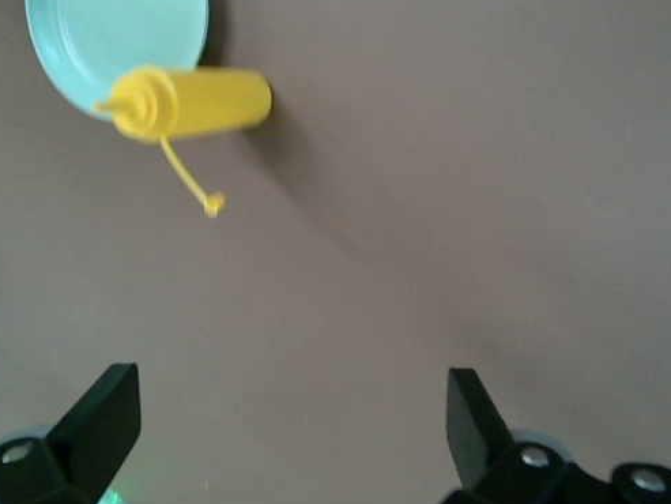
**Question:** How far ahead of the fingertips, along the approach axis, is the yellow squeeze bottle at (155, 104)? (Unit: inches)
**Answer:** 6.7 inches

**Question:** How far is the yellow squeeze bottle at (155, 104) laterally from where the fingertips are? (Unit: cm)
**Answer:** Left by 9.6 centimetres

